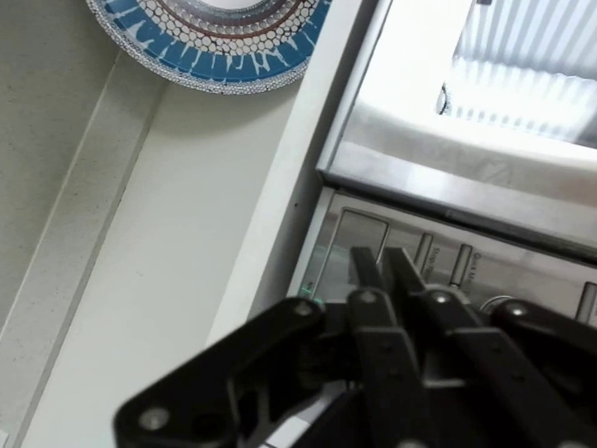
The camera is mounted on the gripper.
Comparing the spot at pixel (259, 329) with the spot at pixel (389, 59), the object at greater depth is the spot at pixel (389, 59).
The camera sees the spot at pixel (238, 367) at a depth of 9.6 cm.
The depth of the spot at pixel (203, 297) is 66.7 cm.
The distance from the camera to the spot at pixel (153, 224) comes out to 71.2 cm.
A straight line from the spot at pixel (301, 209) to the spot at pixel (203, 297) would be 42.2 cm long.
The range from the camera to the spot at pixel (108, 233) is 72.9 cm.
